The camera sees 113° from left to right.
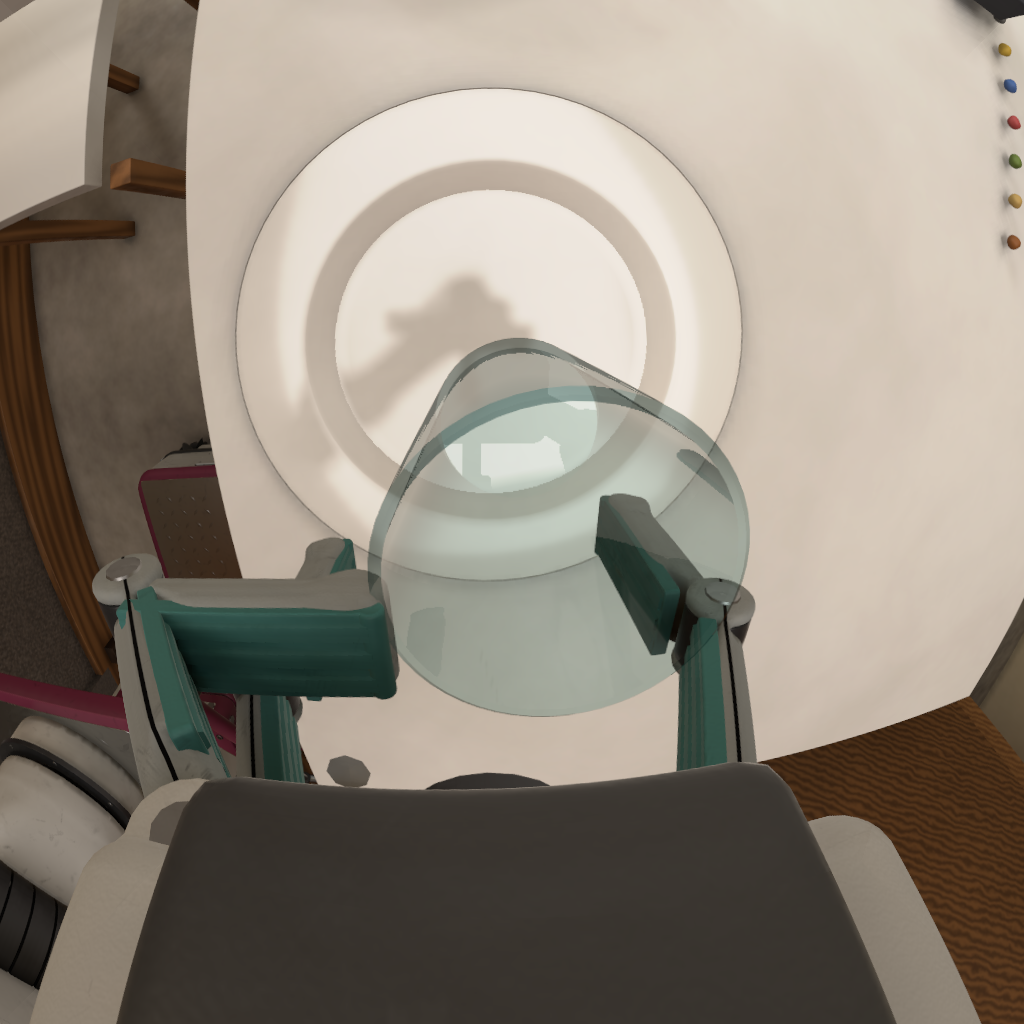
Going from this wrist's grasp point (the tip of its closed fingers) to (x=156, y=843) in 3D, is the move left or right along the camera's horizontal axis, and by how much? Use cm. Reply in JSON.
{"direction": "left", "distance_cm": 2.5}

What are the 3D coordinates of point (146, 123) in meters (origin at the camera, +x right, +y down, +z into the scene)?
(-0.791, -0.841, 0.691)

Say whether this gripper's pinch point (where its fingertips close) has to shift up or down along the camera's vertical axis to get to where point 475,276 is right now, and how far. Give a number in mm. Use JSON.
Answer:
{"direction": "up", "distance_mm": 145}

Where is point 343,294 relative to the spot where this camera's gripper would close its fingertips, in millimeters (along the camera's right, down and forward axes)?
(-89, -137, 140)

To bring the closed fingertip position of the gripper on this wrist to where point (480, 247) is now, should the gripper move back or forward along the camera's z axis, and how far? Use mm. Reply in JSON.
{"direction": "forward", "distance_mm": 136}

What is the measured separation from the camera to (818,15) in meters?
0.19

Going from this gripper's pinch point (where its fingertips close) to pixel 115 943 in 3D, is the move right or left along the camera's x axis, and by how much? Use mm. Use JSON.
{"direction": "left", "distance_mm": 23}

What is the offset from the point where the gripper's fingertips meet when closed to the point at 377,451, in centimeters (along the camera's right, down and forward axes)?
(-7.6, -4.8, 18.4)

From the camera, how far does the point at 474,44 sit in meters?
0.21

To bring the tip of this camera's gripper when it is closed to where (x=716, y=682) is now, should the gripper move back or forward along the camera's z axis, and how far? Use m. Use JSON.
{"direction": "back", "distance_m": 0.055}

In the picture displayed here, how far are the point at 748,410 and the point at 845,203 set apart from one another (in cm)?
17.3

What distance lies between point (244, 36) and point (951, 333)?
56.5cm

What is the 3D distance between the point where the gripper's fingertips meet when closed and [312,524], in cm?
24.8

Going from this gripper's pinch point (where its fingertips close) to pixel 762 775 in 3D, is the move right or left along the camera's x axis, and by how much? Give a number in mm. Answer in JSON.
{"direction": "right", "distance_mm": 22}

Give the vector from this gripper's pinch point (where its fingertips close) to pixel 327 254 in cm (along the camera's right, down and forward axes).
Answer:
(-9.4, -15.4, 12.0)

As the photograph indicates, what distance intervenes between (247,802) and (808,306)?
0.39 meters

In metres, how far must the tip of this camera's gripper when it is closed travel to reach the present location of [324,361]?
0.21

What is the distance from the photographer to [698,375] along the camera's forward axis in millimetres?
300

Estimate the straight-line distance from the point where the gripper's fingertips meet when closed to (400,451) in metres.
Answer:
0.20

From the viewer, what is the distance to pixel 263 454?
0.32 m
